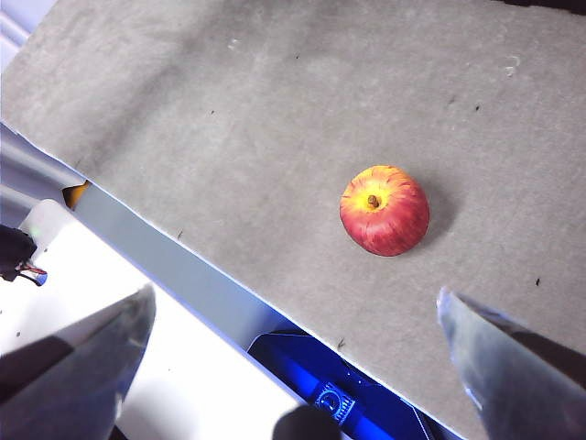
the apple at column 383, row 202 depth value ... 32 cm.
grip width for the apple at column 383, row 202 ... 7 cm.
